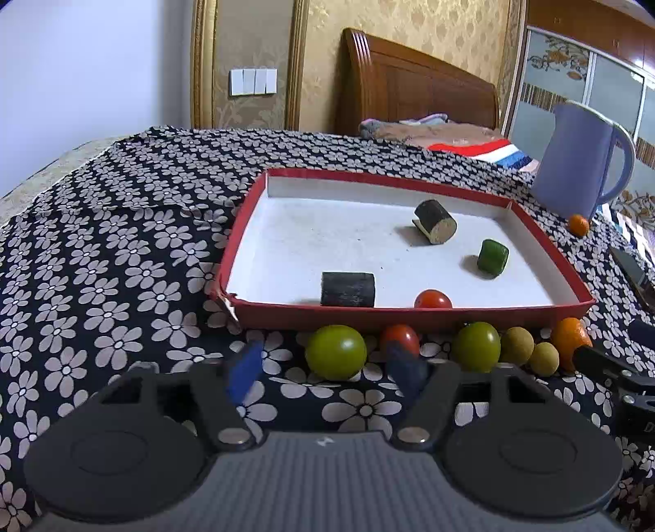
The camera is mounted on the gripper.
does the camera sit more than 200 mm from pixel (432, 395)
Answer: no
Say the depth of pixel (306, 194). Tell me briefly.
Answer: The camera is 331 mm from pixel (306, 194).
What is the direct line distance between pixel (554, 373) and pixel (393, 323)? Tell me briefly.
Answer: Just about 141 mm.
